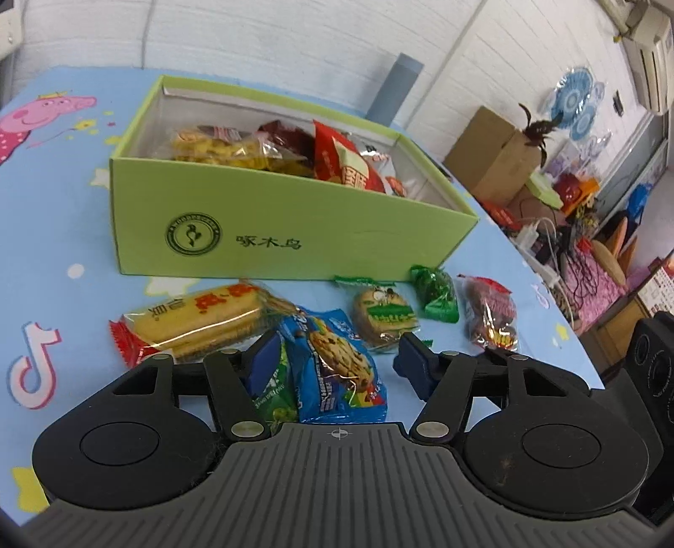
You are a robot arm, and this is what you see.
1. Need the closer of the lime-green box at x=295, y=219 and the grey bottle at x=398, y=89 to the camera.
For the lime-green box at x=295, y=219 versus the grey bottle at x=398, y=89, closer to the camera is the lime-green box.
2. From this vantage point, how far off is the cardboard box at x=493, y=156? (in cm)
In this image, the depth of the cardboard box at x=493, y=156 is roughly 80.1 cm.
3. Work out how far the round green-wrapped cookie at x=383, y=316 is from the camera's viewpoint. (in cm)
Looking through the camera, the round green-wrapped cookie at x=383, y=316 is about 23.5 cm away.
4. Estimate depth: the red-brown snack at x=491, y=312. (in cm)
In this image, the depth of the red-brown snack at x=491, y=312 is roughly 30.2 cm.
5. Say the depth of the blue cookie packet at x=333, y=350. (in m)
From where the picture was taken, the blue cookie packet at x=333, y=350 is about 0.183 m away.
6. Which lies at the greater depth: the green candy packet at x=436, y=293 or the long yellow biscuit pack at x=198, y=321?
Of the pair the green candy packet at x=436, y=293 and the long yellow biscuit pack at x=198, y=321, the one farther out is the green candy packet.
